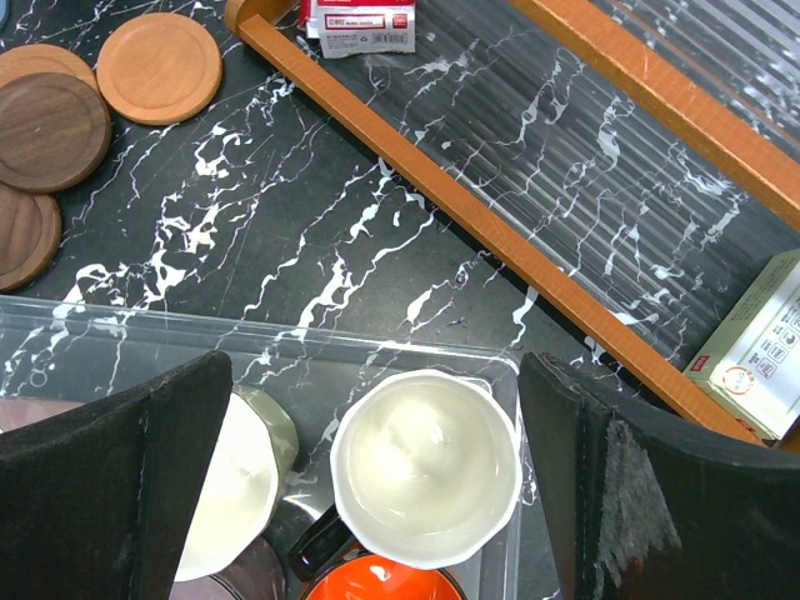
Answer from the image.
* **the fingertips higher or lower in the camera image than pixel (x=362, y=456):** higher
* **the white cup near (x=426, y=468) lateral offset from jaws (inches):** right by 0.8
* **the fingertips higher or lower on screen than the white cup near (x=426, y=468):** higher
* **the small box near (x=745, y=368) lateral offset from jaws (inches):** right by 8.7
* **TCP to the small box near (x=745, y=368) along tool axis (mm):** 73
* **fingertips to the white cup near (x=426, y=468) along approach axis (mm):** 6
